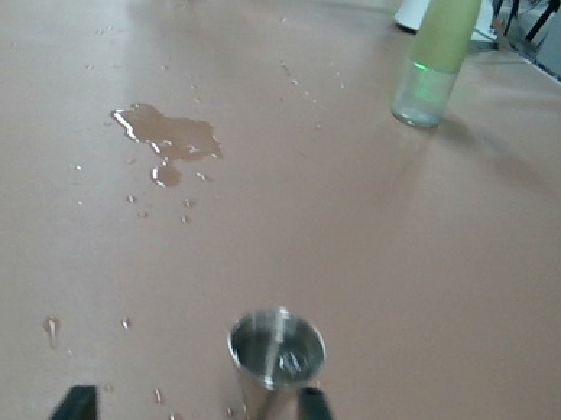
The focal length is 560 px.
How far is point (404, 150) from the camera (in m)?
0.73
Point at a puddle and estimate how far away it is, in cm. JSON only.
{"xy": [169, 136], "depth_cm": 67.5}
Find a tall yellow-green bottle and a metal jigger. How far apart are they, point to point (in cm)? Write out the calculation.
Tall yellow-green bottle: at (437, 35), depth ≈ 74.1 cm
Metal jigger: at (273, 367), depth ≈ 25.4 cm
Difference in the image plane ≈ 40.4 cm
Depth difference = 74.1 - 25.4 = 48.7 cm
Total distance = sqrt(difference in the image plane^2 + depth difference^2) = sqrt(40.4^2 + 48.7^2) = 63.3 cm
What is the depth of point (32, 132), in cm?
63.8
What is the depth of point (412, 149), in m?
0.74
